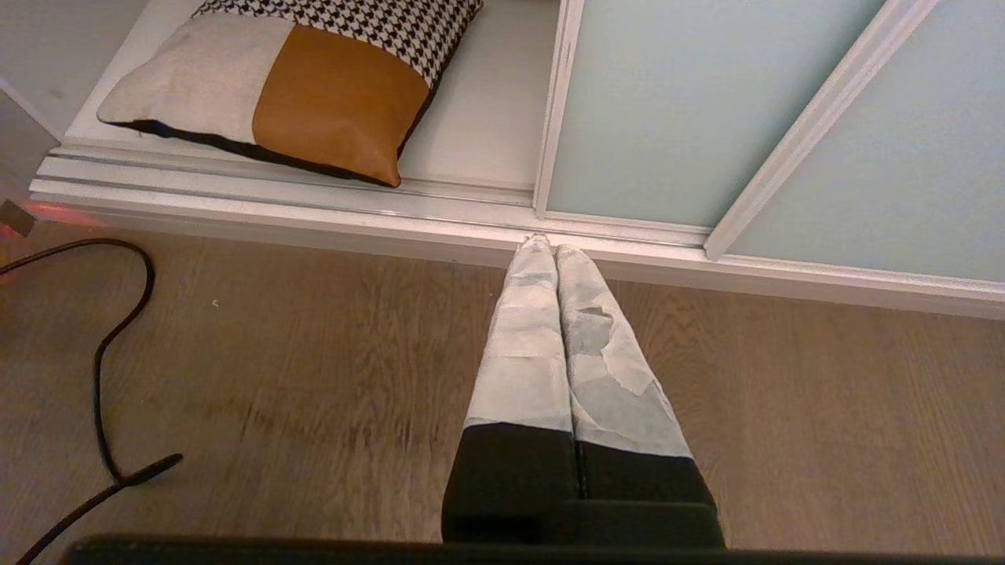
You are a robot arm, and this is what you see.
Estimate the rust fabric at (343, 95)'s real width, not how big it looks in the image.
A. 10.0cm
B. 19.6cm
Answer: B
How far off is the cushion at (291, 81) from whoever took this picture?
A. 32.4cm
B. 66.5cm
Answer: B
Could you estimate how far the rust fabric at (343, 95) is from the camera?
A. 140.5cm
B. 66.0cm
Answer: B
